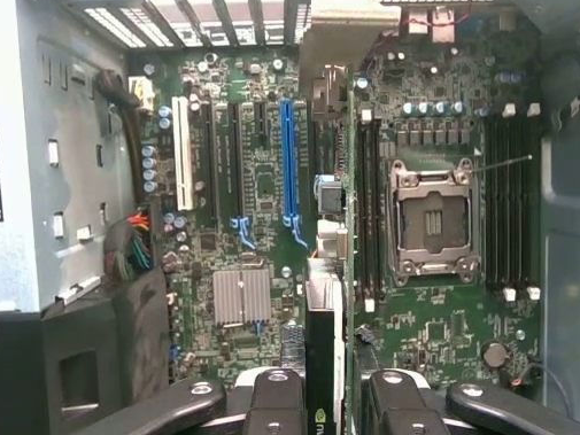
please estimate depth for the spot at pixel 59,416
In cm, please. I'd say 23 cm.
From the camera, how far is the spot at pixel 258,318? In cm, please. Looks like 36 cm.
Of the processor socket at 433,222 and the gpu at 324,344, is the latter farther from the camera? no
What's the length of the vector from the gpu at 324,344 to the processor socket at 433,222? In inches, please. The distance is about 10 in.
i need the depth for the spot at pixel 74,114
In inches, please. That's 10 in.
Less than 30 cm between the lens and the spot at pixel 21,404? yes
